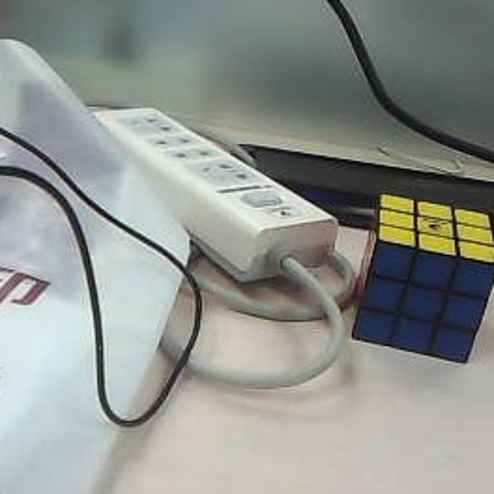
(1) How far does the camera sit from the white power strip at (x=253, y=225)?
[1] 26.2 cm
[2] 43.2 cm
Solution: [2]
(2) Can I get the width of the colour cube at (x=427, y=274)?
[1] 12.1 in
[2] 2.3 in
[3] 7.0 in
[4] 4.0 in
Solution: [2]
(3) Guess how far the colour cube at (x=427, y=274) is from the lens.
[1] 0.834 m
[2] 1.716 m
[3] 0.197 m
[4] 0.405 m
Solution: [4]
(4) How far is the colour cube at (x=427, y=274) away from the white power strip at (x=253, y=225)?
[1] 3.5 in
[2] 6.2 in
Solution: [1]
